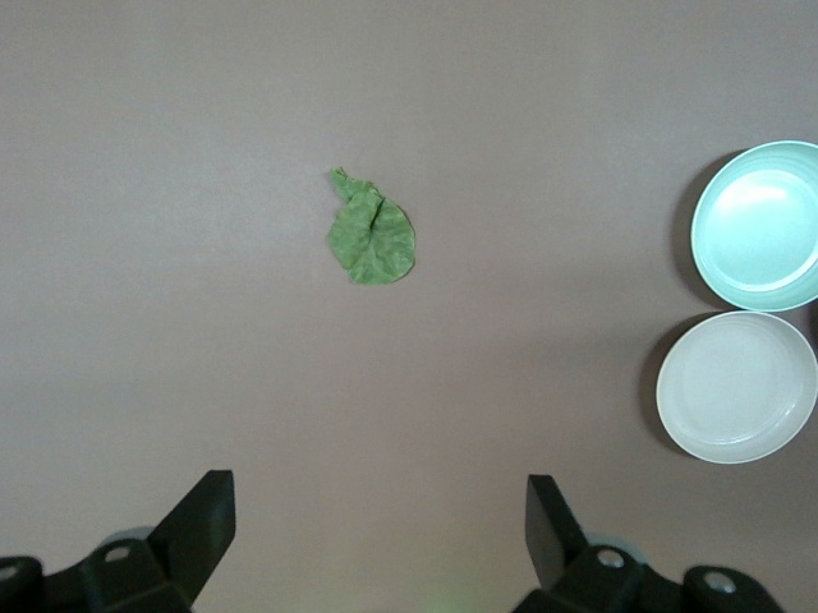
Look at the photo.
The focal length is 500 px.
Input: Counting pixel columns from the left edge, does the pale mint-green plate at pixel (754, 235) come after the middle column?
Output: yes
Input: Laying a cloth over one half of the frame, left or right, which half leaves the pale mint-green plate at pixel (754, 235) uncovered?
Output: left
